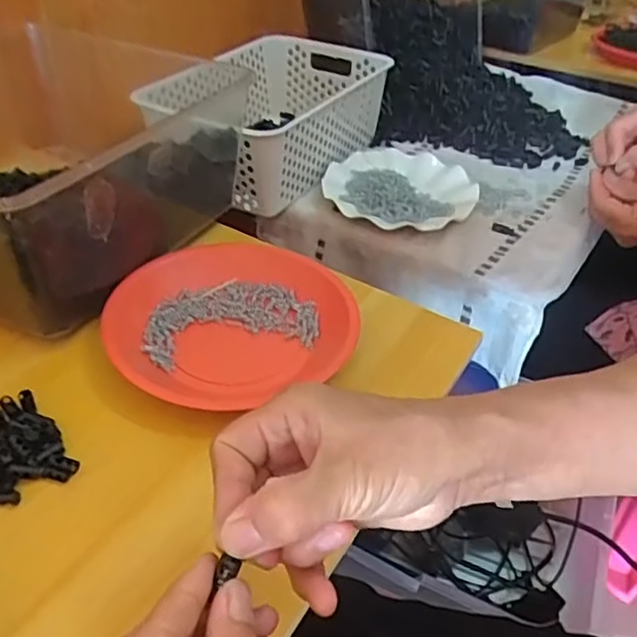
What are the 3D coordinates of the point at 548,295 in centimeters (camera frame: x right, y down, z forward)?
(23.5, -2.4, 62.9)

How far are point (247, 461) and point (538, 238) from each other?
53.3 centimetres

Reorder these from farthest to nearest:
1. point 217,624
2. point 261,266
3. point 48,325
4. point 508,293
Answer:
point 508,293, point 261,266, point 48,325, point 217,624

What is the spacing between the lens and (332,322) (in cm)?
50.3

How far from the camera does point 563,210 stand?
75.2cm

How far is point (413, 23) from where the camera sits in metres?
0.997

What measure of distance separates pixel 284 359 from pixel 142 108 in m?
0.381

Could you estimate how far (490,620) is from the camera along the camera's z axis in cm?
48.4

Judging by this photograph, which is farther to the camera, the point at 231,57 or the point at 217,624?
the point at 231,57

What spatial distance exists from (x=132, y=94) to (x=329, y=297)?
1.159ft

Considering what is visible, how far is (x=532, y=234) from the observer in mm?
702

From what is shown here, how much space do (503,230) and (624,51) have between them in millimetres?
710

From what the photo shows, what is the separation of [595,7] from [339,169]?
4.483 ft

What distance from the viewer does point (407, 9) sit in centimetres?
102.0

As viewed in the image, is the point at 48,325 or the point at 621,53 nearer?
the point at 48,325

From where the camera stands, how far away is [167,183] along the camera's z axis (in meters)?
0.536

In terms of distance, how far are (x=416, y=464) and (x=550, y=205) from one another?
0.589 metres

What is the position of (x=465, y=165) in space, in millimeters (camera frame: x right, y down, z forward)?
(191, -198, 799)

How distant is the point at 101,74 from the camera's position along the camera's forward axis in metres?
0.670

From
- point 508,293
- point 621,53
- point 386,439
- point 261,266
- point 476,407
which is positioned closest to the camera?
point 386,439

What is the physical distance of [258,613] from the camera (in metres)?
0.264

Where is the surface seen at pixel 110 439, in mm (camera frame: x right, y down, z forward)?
(-142, 83, 419)

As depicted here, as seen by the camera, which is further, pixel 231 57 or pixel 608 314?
pixel 231 57
